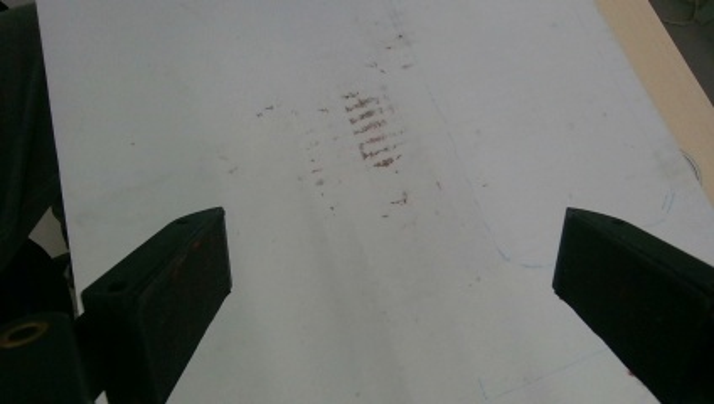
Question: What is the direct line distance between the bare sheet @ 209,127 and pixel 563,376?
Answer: About 0.331m

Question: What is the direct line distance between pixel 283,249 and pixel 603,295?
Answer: About 0.223m

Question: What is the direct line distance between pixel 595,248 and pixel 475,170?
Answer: About 0.232m

